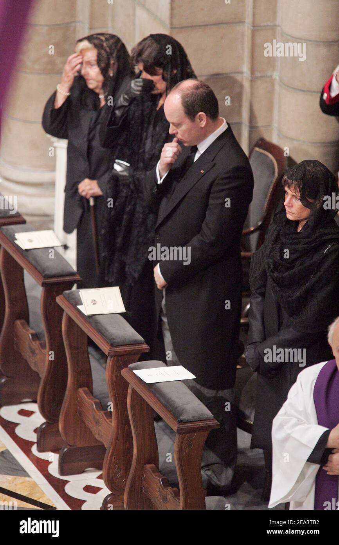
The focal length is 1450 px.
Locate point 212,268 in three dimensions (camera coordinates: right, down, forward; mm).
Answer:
(217, -19, 7332)

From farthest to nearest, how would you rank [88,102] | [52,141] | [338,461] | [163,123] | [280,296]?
[52,141] → [88,102] → [163,123] → [280,296] → [338,461]

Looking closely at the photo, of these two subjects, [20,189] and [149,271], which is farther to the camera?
[20,189]

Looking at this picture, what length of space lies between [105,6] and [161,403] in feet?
26.2

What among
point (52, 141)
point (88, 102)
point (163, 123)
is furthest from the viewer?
point (52, 141)

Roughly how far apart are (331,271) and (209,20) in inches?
193

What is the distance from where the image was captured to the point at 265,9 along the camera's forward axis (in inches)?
407

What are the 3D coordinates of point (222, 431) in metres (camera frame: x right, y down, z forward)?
(0.27, 0.80, 7.31)

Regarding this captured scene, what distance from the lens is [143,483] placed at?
6.62 meters

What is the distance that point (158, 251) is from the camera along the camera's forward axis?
7.81 meters

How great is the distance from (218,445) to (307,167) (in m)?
1.87

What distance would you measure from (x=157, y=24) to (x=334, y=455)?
6.65m

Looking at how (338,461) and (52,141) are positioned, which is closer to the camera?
(338,461)

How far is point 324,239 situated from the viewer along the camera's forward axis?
235 inches

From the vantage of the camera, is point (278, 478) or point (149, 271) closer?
point (278, 478)

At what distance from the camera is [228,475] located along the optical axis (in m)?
7.39

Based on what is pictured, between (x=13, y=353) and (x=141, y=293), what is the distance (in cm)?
119

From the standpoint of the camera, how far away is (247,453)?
8.35 meters

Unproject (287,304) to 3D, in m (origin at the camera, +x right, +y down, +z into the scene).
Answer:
(0.51, 0.14, 6.23)

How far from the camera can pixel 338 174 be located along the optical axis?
9383 millimetres

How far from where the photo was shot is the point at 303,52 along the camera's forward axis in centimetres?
948

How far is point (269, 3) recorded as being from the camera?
10305 millimetres

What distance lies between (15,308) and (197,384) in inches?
105
